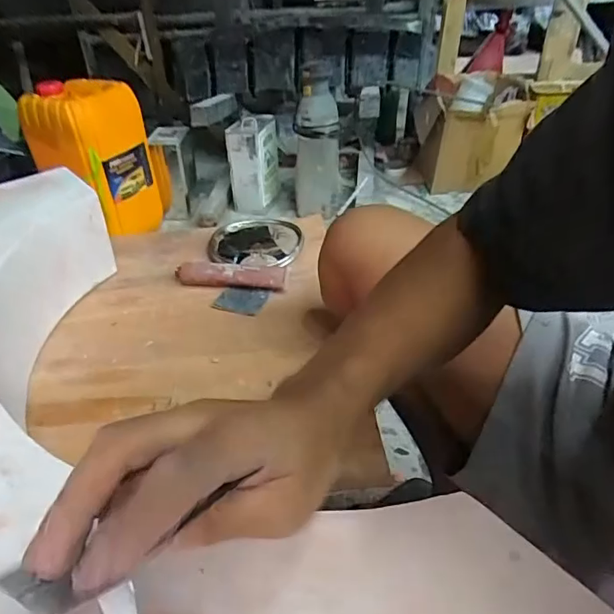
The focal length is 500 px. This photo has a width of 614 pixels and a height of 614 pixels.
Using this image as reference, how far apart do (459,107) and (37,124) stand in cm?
110.1

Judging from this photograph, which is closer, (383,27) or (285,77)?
(383,27)

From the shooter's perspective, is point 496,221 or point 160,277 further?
point 160,277

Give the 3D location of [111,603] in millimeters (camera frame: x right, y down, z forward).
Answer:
(-56, 85, 130)

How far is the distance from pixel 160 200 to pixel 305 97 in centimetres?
48.3

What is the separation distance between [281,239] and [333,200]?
749 millimetres

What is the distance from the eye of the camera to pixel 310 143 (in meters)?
1.399

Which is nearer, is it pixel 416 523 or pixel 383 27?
pixel 416 523

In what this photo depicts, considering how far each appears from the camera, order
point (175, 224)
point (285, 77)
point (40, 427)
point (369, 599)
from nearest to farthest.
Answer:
point (369, 599), point (40, 427), point (175, 224), point (285, 77)

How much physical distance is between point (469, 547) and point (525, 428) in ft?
0.722

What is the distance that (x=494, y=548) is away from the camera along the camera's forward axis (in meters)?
0.301

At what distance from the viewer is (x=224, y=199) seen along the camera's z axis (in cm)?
153.2

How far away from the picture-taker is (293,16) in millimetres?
1754

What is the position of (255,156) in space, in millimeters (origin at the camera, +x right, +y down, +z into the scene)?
(-154, -418, 1457)

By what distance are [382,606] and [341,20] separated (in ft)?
5.742

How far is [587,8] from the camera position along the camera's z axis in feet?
5.728

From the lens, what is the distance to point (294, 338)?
645mm

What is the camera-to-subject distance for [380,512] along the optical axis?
0.318 metres

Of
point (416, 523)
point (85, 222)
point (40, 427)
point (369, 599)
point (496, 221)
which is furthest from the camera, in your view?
point (85, 222)

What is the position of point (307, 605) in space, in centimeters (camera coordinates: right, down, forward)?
(0.0, 17.1, 26.9)

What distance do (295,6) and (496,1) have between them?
0.707 meters

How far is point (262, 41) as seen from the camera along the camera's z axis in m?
1.567

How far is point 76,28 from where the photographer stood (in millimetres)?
1954
